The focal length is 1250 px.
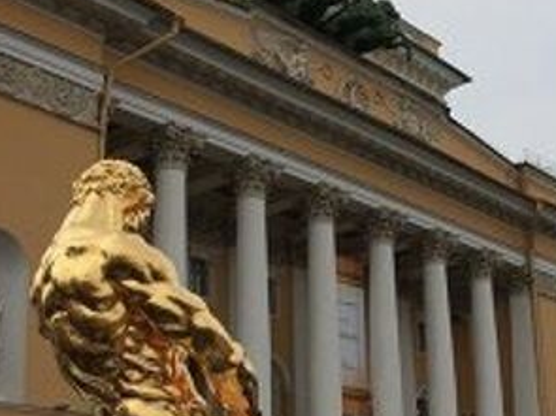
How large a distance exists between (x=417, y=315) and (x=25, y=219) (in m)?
18.2

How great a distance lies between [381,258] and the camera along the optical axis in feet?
110

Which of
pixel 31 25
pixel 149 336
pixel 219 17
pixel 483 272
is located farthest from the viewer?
pixel 483 272

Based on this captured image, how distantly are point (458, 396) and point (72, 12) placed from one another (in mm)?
20218

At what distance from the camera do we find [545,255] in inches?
1637

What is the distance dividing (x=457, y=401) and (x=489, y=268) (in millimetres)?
4276

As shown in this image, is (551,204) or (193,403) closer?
(193,403)

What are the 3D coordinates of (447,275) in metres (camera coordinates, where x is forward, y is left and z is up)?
(39.22, -5.37, -2.15)

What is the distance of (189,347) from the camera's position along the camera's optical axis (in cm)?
733

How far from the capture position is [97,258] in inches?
288

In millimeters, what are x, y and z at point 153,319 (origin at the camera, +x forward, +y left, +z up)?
(7275, 722, -649)

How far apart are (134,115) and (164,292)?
781 inches

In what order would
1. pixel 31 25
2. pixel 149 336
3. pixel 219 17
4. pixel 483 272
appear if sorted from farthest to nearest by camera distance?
pixel 483 272 → pixel 219 17 → pixel 31 25 → pixel 149 336

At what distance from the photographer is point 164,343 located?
736 cm

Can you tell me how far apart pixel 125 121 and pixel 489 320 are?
15.2m

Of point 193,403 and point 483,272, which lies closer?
point 193,403

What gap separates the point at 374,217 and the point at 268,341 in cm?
540

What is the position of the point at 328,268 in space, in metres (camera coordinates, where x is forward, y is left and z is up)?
(31.20, -1.28, -1.52)

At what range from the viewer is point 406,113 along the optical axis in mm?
35844

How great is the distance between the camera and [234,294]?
31.6 metres

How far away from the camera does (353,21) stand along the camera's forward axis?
113 feet

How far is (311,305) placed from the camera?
31470 millimetres
